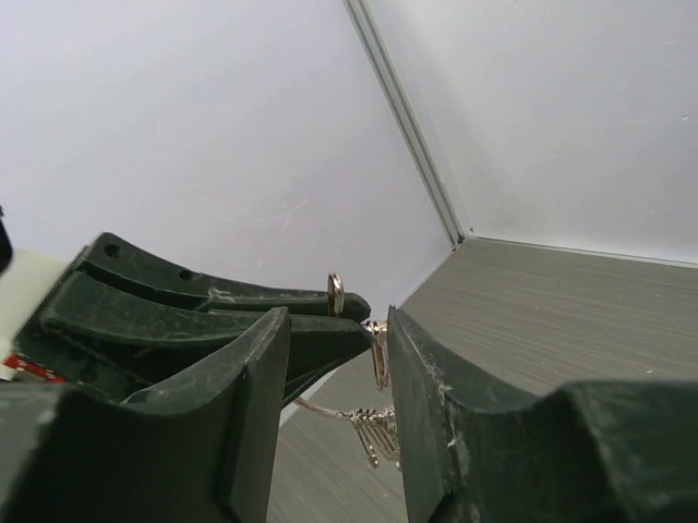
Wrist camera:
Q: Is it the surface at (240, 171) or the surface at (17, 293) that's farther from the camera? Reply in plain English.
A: That's the surface at (240, 171).
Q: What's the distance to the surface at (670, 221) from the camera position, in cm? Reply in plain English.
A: 65.5 cm from the camera.
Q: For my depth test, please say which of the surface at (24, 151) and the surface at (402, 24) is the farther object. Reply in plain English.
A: Looks like the surface at (402, 24).
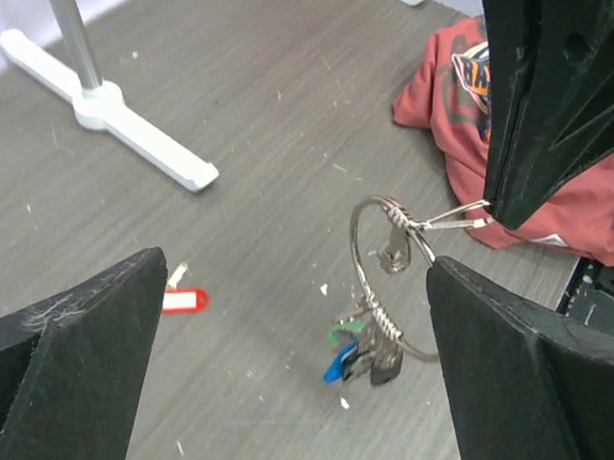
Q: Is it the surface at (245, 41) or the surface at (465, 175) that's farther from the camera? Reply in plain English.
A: That's the surface at (245, 41).
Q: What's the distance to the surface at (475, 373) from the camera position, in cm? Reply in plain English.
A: 11.1 cm from the camera.
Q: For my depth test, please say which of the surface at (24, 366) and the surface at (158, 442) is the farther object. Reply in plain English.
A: Looks like the surface at (158, 442).
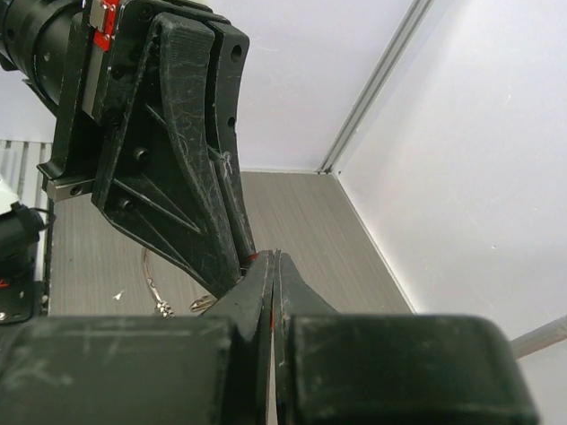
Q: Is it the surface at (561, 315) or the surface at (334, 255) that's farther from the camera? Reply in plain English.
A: That's the surface at (334, 255).
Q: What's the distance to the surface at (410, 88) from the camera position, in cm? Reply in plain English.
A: 82.6 cm from the camera.
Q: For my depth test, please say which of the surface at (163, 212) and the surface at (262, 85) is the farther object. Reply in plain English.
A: Looks like the surface at (262, 85).
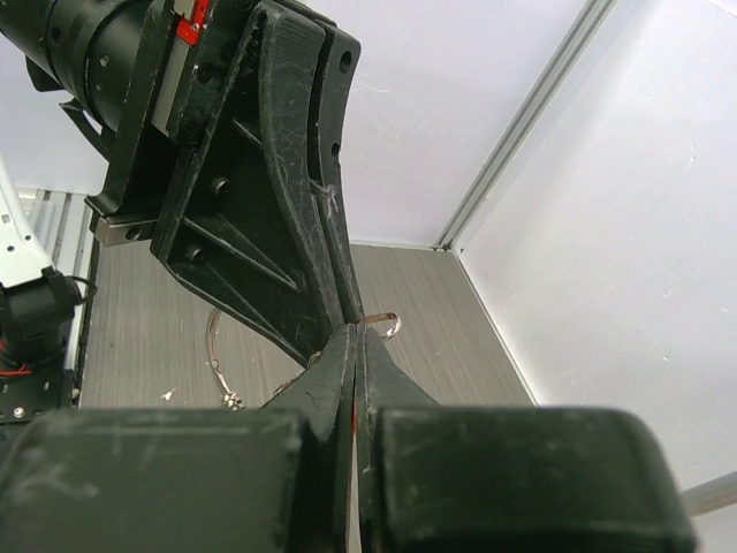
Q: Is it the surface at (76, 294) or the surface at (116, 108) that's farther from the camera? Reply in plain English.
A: That's the surface at (76, 294).
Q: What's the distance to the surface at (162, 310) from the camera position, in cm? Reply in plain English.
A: 67.0 cm from the camera.
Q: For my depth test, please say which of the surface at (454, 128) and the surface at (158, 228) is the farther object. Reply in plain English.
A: Looks like the surface at (454, 128).
